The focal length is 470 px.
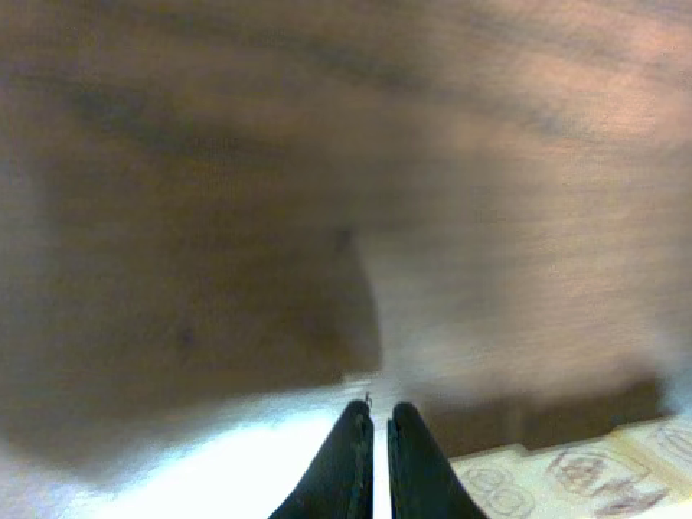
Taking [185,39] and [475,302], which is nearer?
[185,39]

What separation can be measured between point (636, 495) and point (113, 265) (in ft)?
0.407

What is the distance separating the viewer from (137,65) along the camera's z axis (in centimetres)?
8.5

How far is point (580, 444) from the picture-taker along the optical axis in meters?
0.123

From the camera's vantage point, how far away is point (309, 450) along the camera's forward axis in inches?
4.22

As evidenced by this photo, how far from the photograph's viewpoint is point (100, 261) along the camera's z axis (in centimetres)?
9.0

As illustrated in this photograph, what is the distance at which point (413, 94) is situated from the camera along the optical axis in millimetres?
99

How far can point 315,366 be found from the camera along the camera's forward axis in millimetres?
104

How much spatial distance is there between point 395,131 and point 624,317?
0.274ft

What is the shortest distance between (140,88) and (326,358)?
64 mm

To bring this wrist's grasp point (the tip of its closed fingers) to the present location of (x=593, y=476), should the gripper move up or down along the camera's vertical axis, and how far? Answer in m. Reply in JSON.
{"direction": "down", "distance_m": 0.020}

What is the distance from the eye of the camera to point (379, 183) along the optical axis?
100 millimetres

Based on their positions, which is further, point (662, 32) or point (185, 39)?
point (662, 32)

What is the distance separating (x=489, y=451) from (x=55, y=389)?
0.328 feet

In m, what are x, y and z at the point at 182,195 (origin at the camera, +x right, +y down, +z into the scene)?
(-0.031, -0.012, 0.091)

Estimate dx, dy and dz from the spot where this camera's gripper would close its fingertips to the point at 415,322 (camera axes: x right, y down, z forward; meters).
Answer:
(0.010, -0.019, 0.013)

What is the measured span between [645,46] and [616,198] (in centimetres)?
3.8

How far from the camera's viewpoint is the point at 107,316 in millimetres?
92

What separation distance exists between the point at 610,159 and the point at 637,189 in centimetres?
1.3

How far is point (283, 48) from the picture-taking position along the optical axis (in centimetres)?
9.1

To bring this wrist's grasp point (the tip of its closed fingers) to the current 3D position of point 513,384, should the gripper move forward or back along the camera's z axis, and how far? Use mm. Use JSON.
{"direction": "forward", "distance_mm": 23}

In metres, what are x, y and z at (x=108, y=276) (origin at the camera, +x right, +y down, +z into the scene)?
(-0.044, 0.003, 0.090)

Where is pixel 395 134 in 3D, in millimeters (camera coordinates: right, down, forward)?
(11, -26, 99)

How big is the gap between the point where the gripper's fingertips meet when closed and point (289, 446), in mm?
23
